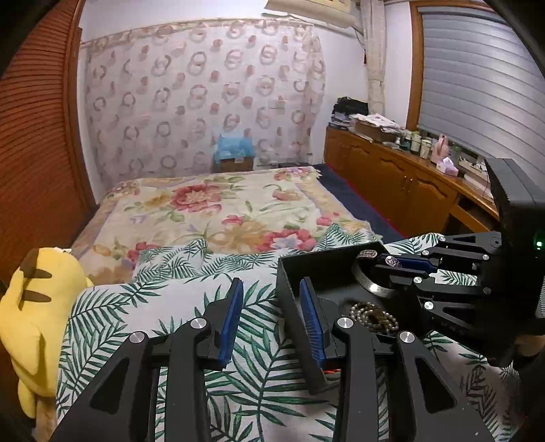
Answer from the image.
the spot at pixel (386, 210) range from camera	1466 millimetres
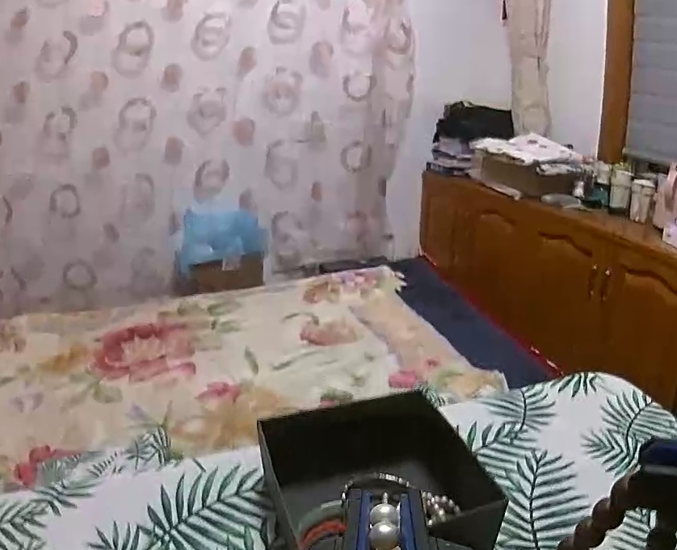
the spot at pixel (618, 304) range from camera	1378 millimetres
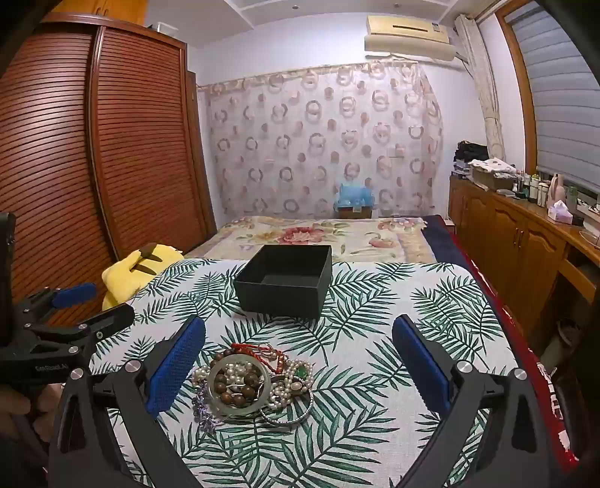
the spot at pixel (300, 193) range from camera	2225 millimetres
